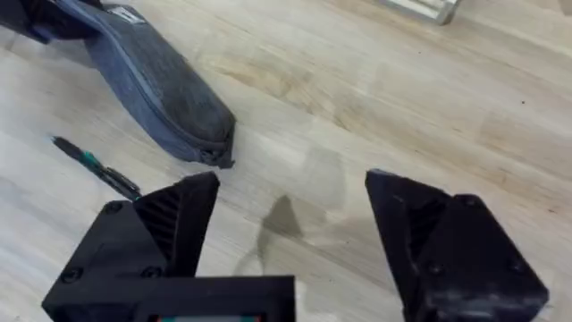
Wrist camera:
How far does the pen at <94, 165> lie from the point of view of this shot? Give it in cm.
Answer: Relative to the camera, the pen at <94, 165> sits at a depth of 38 cm.
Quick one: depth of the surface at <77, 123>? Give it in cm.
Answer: Relative to the camera, the surface at <77, 123> sits at a depth of 40 cm.
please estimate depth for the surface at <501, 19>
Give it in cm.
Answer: Along the camera's viewing axis, the surface at <501, 19> is 38 cm out.
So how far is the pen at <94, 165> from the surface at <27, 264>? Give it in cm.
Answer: The direct distance between the pen at <94, 165> and the surface at <27, 264> works out to 13 cm.
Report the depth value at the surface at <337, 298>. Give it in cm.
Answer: Along the camera's viewing axis, the surface at <337, 298> is 34 cm out.
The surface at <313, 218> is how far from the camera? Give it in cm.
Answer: Judging by eye, the surface at <313, 218> is 36 cm from the camera.
